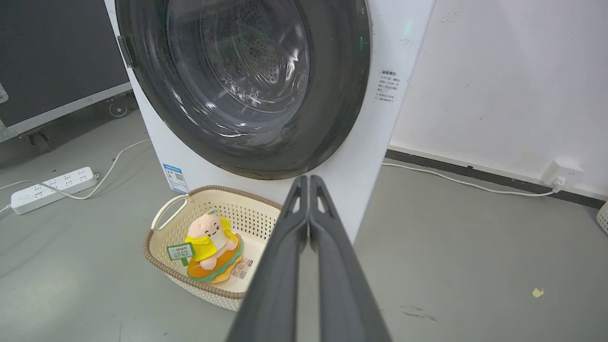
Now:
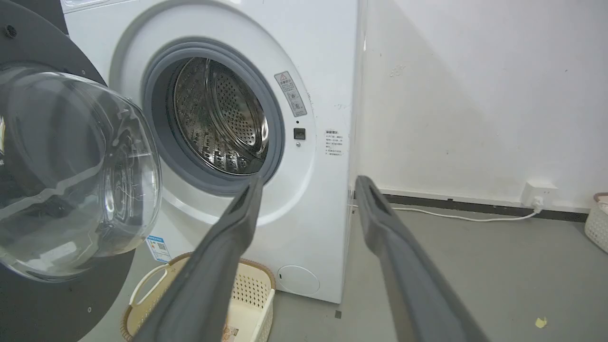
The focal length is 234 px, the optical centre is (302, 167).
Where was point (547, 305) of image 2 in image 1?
[546, 278]
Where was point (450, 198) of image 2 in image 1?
[470, 166]
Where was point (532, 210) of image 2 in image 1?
[550, 189]
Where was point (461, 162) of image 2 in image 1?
[493, 130]
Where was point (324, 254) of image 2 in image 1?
[346, 204]
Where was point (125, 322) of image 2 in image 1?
[148, 245]
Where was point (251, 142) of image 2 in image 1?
[274, 80]
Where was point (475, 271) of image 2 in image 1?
[483, 238]
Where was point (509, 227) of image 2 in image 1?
[523, 202]
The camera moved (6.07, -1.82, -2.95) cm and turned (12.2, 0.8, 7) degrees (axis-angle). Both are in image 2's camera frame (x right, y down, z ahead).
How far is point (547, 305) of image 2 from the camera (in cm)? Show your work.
In image 1: (546, 278)
Lens distortion: too large to triangulate
Estimated depth ≈ 58.7 cm
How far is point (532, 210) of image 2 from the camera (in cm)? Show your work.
In image 1: (550, 189)
Lens distortion: too large to triangulate
Estimated depth ≈ 87.9 cm
